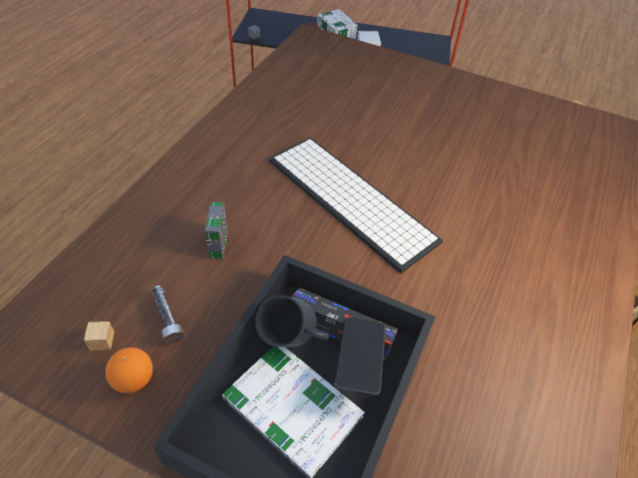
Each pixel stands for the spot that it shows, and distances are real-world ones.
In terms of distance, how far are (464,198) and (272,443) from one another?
705 mm

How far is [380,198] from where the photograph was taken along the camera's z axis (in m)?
1.209

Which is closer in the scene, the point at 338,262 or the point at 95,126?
the point at 338,262

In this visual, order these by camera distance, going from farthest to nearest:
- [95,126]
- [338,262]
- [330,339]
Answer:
[95,126]
[338,262]
[330,339]

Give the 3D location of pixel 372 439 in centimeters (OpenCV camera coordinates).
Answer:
(8.7, 32.4, 86.8)

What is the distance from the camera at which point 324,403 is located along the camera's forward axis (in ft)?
2.906

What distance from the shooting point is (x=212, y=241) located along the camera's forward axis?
1.052 meters

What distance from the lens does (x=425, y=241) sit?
3.711ft

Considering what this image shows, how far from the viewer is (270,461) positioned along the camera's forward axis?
839 millimetres

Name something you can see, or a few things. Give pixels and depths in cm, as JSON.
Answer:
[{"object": "block", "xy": [99, 336], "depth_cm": 93.3}, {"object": "phone", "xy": [361, 357], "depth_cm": 88.6}, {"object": "book", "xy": [293, 408], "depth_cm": 87.8}, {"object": "mug", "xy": [286, 322], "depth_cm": 96.3}]

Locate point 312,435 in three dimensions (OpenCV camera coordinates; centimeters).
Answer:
(-1.0, 31.1, 85.1)

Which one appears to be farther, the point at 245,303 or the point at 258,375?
the point at 245,303

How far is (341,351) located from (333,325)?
0.075 meters

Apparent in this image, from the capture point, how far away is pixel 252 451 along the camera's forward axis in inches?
33.38

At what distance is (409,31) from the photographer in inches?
77.11

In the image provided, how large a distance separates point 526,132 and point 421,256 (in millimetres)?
558

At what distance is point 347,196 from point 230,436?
57.5cm

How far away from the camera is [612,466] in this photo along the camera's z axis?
858 mm
